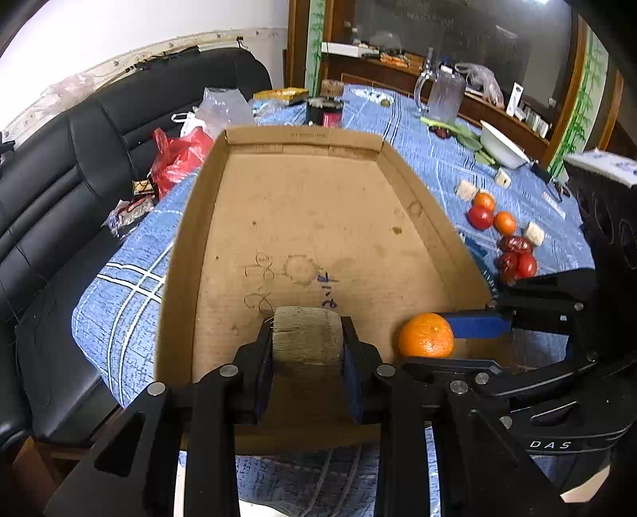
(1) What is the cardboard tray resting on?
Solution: It is resting on a table covered with a blue patterned cloth.
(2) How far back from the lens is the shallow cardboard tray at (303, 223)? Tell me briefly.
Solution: About 0.207 m from the camera.
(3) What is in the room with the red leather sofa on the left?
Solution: The sofa on the left is black, not red, and it stands beside a table with a cardboard tray, fruit and other items on it.
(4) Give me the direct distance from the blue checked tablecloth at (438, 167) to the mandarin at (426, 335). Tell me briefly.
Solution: Straight line: 0.299 m.
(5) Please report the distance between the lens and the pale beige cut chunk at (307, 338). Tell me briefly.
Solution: I'd say 0.097 m.
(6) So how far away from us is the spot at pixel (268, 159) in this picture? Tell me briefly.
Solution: Looks like 0.272 m.
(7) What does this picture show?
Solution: A black gripper holds a pale wooden block over an open cardboard tray on a cloth-covered table, with an orange fruit by the gripper and more fruit, vegetables and household items around the tray.
